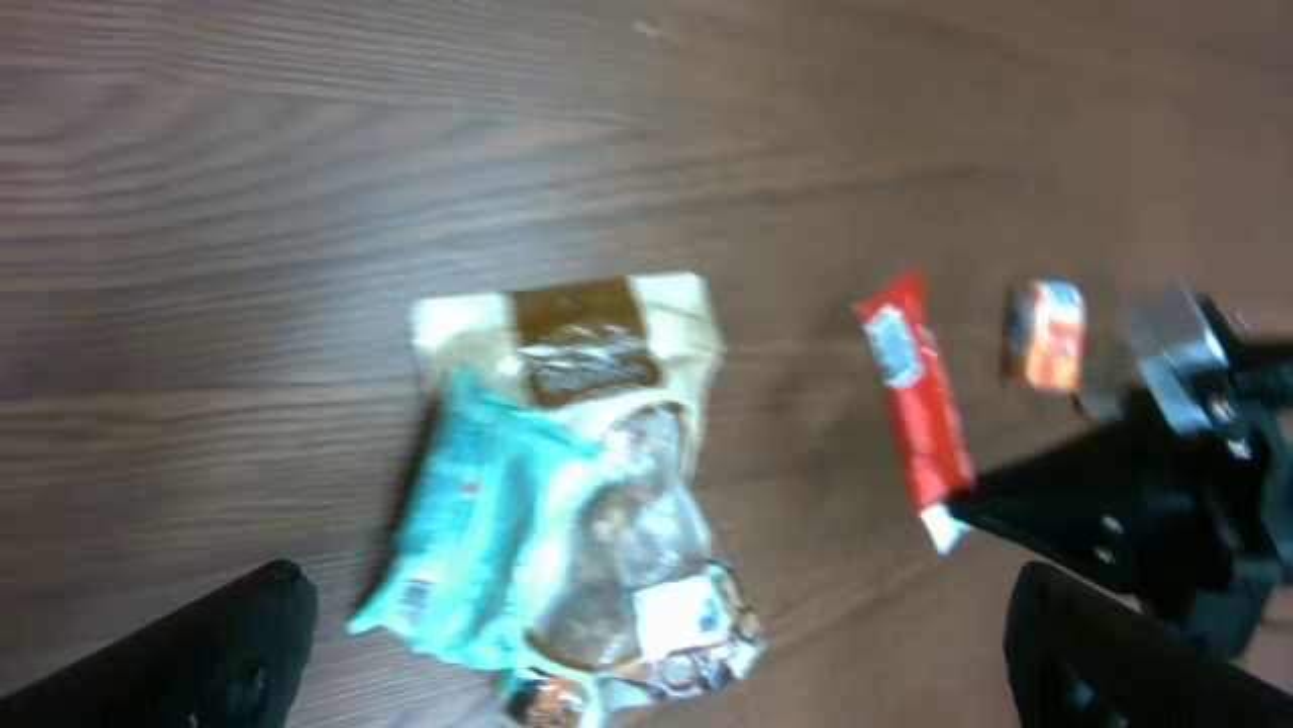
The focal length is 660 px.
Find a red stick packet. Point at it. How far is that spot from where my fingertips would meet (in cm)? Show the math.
Where the fingertips would meet: at (641, 598), depth ≈ 9.5 cm
Red stick packet: at (891, 312), depth ≈ 27.6 cm
Forward = object depth - fingertip depth = 27.6 - 9.5 = 18.1 cm
Right of the fingertips ≈ 10.3 cm
Down from the fingertips ≈ -5.6 cm
Total distance = √(forward² + right² + down²) = √(18.1² + 10.3² + (-5.6)²) = 21.6 cm
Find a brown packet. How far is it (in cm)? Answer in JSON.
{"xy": [599, 350], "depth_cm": 33.1}
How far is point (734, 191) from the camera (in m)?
0.385
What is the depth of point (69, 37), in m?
0.251
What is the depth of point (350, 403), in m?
0.297
